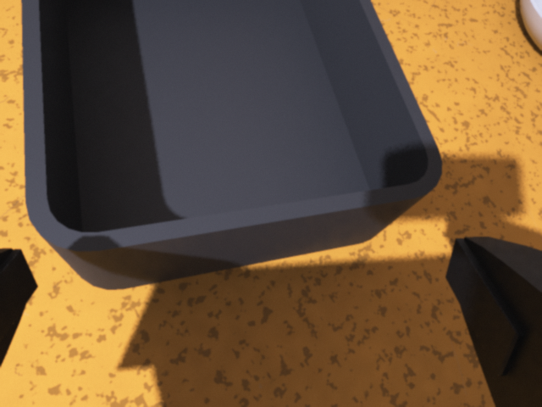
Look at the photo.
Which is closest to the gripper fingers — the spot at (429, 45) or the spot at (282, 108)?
The spot at (282, 108).
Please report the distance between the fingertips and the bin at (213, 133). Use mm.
About 120 mm.
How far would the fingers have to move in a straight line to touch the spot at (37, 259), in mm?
About 113 mm.
